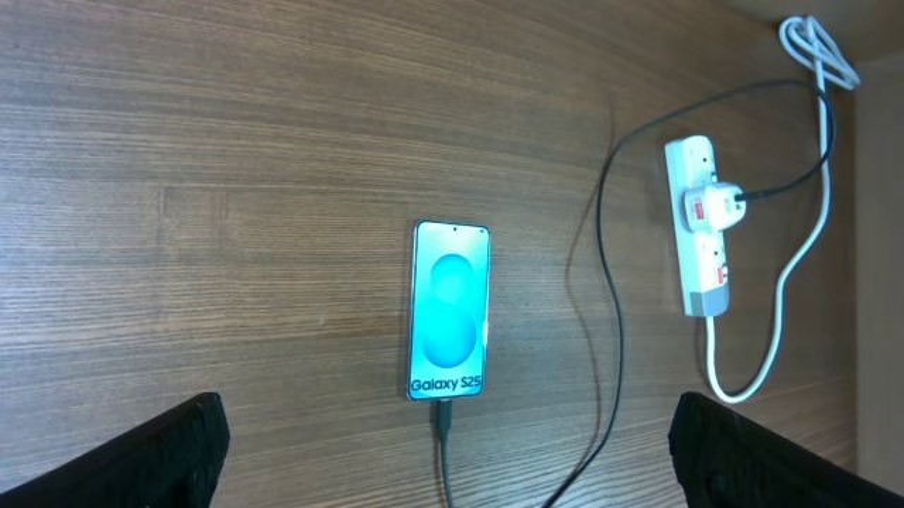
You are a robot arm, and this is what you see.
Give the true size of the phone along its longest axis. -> approximately 6 inches
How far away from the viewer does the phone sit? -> approximately 15 inches
